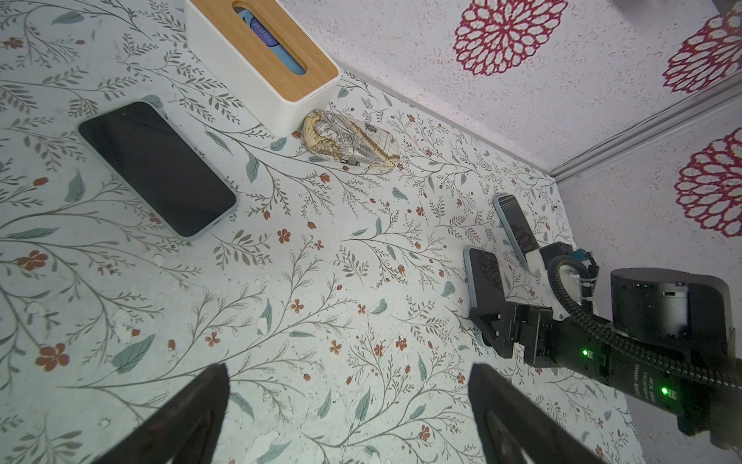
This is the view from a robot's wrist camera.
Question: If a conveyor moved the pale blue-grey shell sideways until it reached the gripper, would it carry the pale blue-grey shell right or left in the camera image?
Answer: right

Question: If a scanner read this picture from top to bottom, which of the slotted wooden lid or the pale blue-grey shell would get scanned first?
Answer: the slotted wooden lid

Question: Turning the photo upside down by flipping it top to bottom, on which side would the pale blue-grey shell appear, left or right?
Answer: left

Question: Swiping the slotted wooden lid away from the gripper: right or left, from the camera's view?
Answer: left

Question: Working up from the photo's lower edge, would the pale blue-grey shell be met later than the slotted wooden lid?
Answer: no

